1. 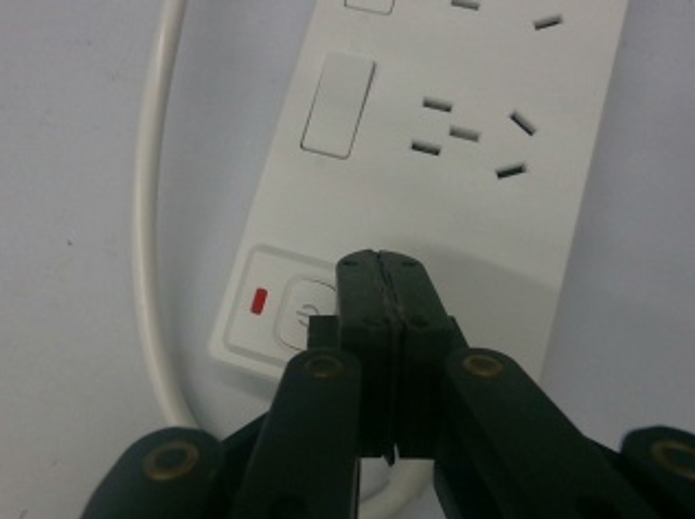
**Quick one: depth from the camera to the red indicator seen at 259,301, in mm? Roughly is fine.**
124 mm.

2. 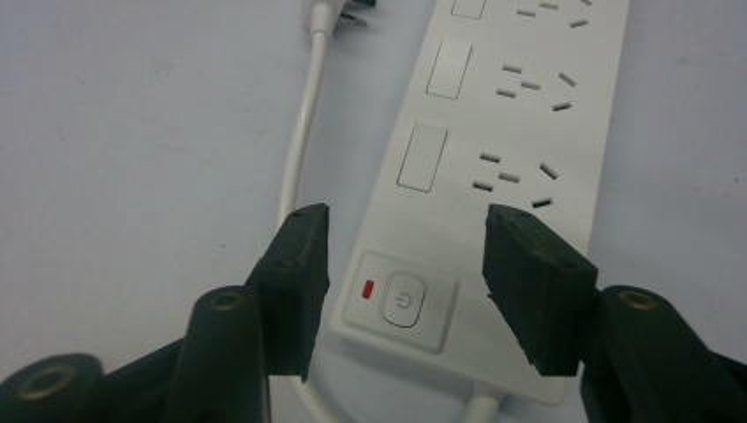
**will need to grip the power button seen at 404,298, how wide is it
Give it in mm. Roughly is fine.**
13 mm.

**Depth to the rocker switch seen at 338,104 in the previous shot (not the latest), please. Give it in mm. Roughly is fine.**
130 mm.

